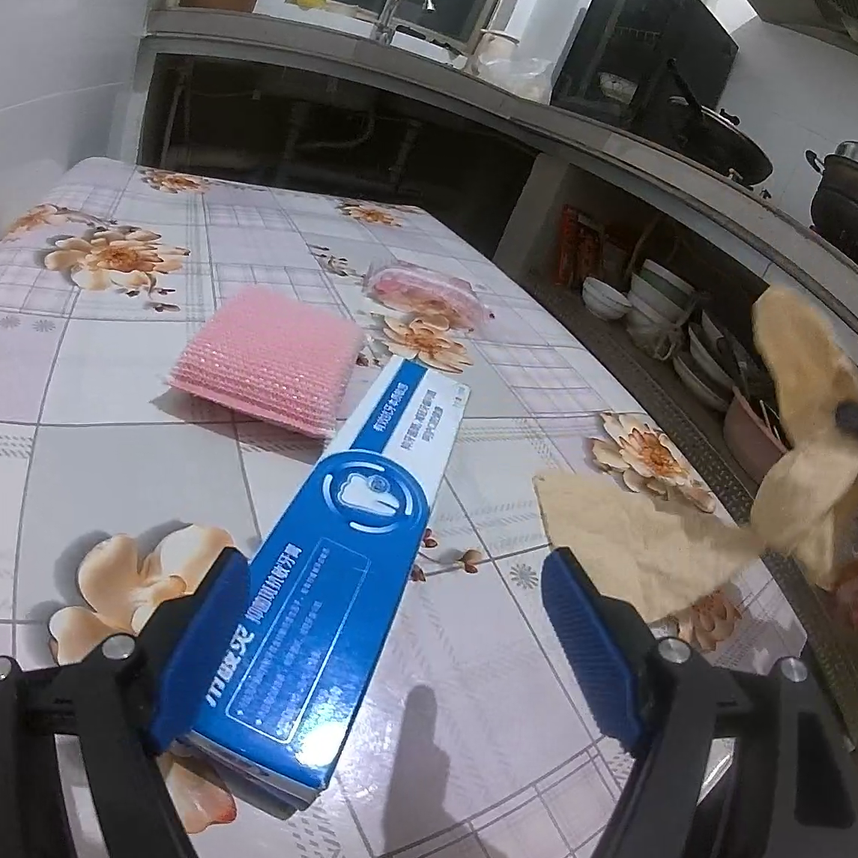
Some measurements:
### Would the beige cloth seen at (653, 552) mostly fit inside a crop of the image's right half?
yes

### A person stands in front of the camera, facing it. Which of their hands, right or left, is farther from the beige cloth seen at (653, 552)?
right

